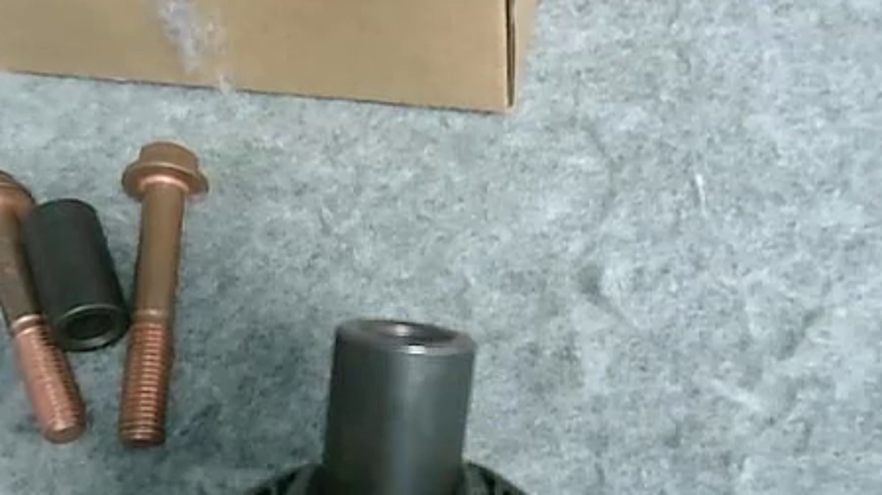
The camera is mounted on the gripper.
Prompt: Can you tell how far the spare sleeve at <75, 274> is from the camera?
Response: Maybe 20.4 cm.

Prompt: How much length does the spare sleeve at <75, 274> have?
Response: It's 3.8 cm long.

